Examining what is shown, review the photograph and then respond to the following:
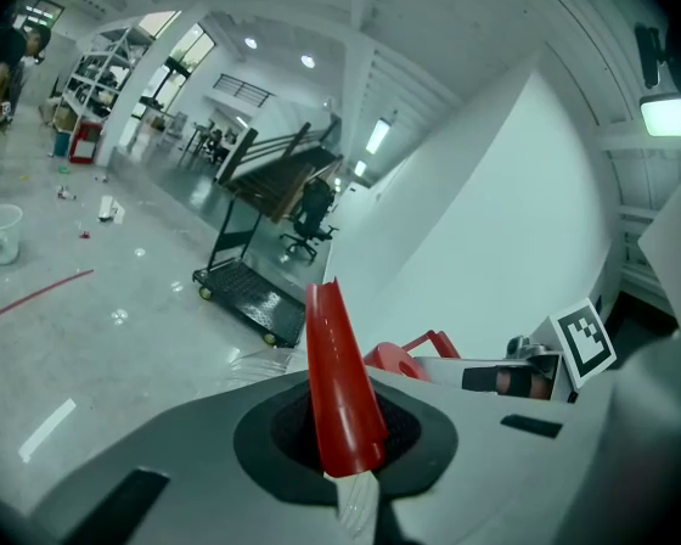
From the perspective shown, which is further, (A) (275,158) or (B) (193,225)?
(A) (275,158)

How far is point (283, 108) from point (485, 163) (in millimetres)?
4468

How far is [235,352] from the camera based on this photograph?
3.377ft

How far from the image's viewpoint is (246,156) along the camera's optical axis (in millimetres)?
3216

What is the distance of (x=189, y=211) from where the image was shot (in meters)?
1.507

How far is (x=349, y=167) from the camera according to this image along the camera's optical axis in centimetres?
520.7

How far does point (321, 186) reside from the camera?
2.188 metres

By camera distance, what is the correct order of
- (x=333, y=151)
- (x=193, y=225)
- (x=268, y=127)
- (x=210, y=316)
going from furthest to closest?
(x=333, y=151) > (x=268, y=127) > (x=193, y=225) > (x=210, y=316)

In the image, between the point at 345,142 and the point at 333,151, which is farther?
the point at 333,151

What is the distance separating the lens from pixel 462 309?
2.246 ft

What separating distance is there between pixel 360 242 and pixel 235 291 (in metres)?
1.115

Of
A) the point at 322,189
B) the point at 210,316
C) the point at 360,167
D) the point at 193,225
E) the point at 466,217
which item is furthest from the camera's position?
the point at 360,167

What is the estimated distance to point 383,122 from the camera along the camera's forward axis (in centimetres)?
211.8

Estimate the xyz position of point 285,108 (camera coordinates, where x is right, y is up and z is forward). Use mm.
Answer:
(-1179, 3607, 3181)

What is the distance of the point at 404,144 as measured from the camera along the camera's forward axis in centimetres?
285.7

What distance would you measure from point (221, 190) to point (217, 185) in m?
0.200

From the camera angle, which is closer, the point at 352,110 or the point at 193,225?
the point at 193,225

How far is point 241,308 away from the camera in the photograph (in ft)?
3.875

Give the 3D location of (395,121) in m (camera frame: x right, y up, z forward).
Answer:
(0.876, 2.369, 2.367)

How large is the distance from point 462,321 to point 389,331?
1.086ft

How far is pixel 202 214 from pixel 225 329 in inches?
52.17

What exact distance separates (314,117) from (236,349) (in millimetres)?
6152

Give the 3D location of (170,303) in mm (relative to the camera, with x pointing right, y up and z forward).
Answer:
(-1116, -200, 940)
